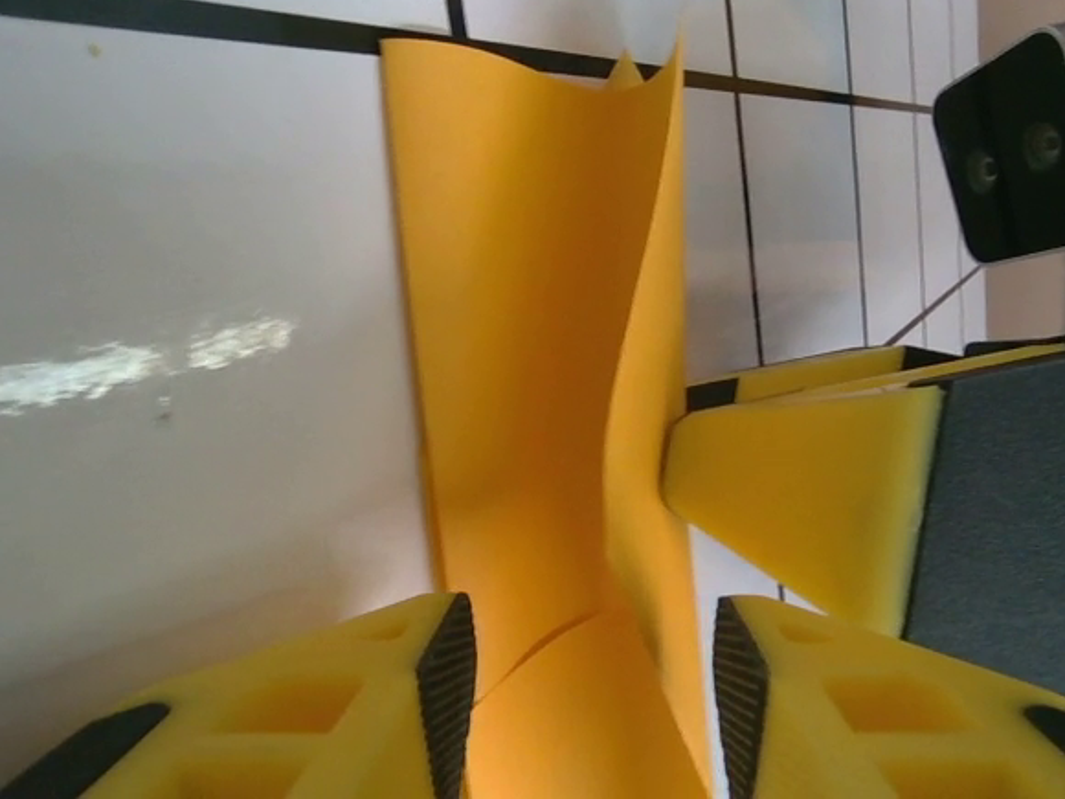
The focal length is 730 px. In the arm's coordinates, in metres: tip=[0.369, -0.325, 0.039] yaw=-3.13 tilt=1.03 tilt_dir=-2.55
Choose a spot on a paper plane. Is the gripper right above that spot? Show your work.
Paper plane: pixel (535, 340)
Spot straight below the gripper: (444, 590)
Gap right in the image ≈ 0.019 m
Gap up in the image ≈ 0.039 m
Image right, in the arm's axes = (cos(yaw), sin(yaw)) = (cos(-3.13), sin(-3.13)) = (-1.000, -0.012)
Image up, in the arm's axes = (-sin(yaw), cos(yaw)) = (0.012, -1.000)
Move = gap right * image right + gap up * image up = 0.019 * (-1.000, -0.012) + 0.039 * (0.012, -1.000) = (-0.019, -0.039) m
New position = tip + move = (0.369, -0.325) + (-0.019, -0.039) = (0.350, -0.364) m
Length of the move = sqrt((-0.019)^2 + (-0.039)^2) = 0.043 m
Lined up (within 0.02 m)? 0.043 >= 0.02, so no
